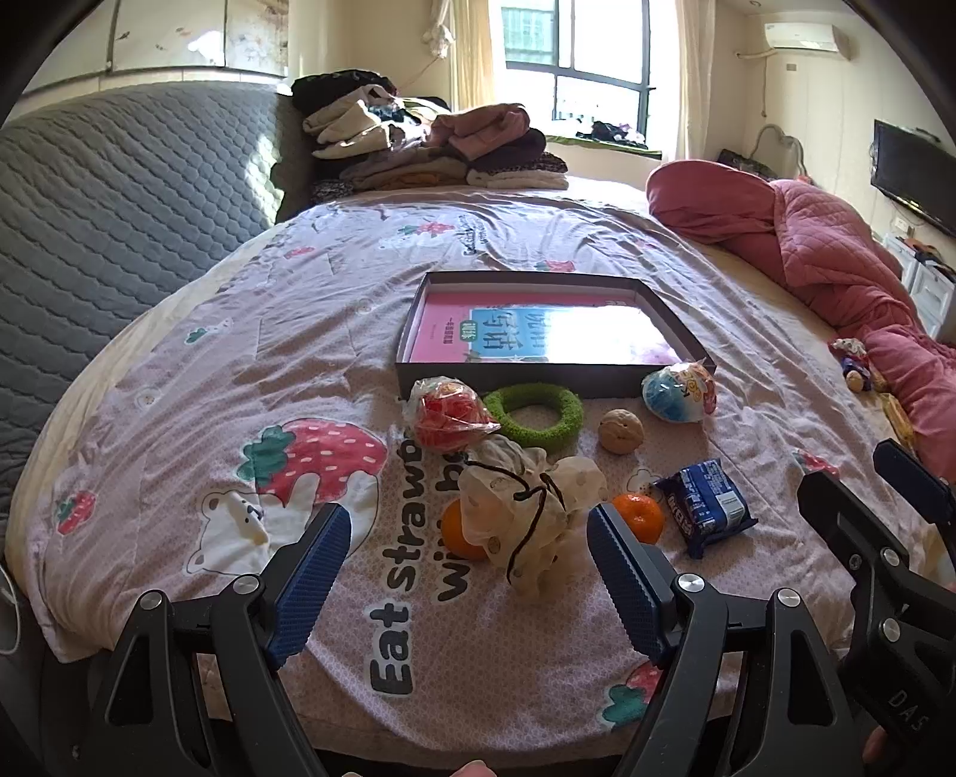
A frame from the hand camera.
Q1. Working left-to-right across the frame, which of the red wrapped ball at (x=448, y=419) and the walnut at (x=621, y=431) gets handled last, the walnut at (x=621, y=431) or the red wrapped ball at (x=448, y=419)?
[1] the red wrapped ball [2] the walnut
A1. [2]

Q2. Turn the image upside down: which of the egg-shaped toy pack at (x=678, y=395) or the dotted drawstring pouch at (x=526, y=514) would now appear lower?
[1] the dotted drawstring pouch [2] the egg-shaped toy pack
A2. [2]

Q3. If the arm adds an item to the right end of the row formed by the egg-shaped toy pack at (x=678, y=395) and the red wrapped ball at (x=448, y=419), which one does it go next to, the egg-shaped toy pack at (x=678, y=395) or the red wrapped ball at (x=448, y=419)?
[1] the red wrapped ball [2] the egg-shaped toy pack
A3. [2]

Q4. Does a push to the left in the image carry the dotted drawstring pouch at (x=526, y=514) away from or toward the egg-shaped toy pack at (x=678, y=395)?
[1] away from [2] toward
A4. [1]

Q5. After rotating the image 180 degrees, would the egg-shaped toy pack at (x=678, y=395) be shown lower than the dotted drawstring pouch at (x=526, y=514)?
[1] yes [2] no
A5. [1]

